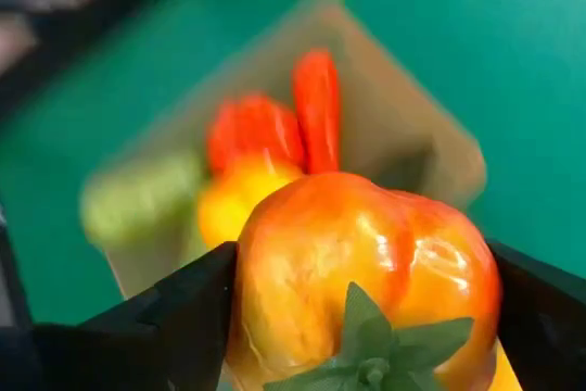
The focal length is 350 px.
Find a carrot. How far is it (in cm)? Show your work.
Location: (319, 106)
Endpoints: (296, 113), (339, 108)
Apparent size = sqrt((339 - 296)^2 + (113 - 108)^2) = 43 px
Actual size: about 3.5 cm
Distance = focal length * actual size / apparent size = 350 * 3.5 / 43 = 28.5 cm
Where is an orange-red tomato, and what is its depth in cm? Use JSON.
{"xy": [362, 284], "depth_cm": 7.7}
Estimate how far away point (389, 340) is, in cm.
7.2
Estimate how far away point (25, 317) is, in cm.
35.6
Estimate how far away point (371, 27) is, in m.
0.335
